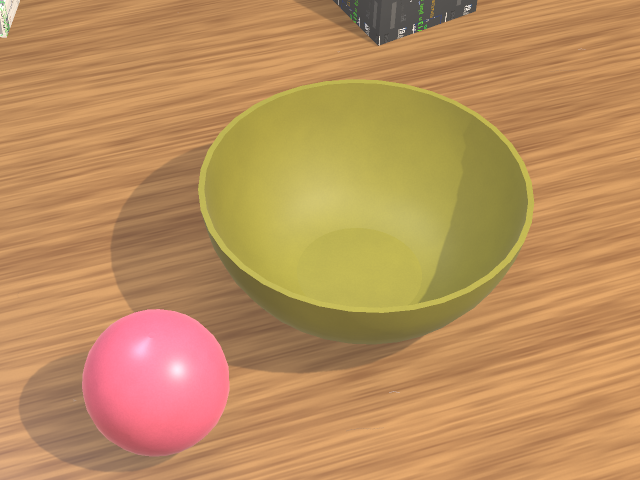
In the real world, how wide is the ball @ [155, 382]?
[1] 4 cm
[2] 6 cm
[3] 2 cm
2
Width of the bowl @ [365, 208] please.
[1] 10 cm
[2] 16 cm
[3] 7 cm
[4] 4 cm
2
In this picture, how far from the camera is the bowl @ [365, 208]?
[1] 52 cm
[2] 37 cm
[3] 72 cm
3
